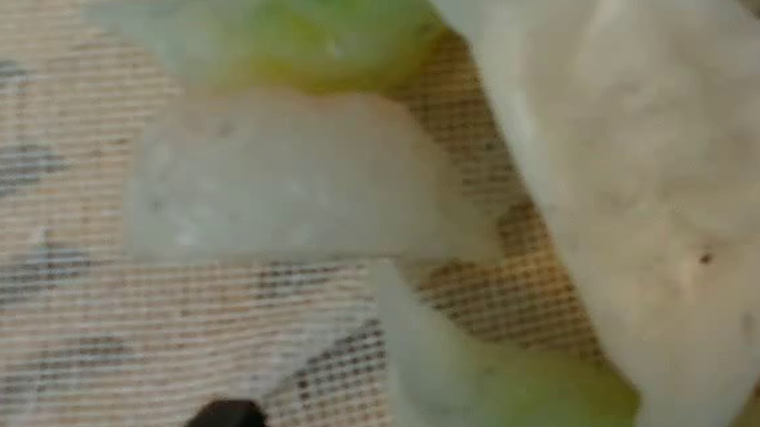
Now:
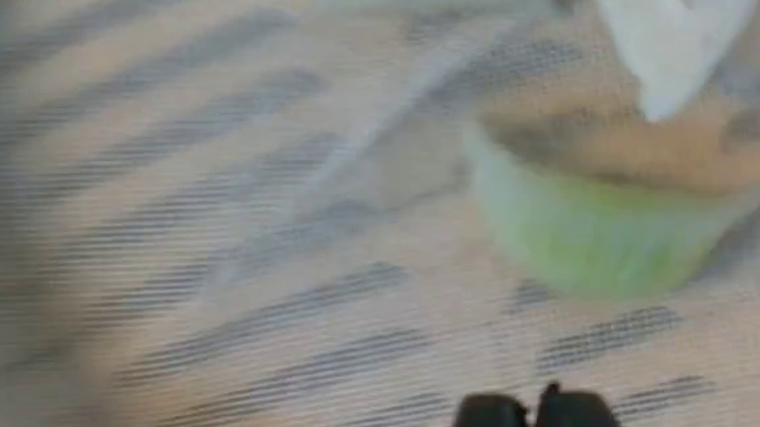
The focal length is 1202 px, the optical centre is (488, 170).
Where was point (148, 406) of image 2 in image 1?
out of view
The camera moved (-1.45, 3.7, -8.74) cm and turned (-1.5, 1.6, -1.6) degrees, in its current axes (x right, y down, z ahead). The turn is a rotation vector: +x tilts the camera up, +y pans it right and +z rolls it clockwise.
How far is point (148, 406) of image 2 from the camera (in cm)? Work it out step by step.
In image 1: out of view, so can't triangulate
Depth by eye ~ 25.4 cm
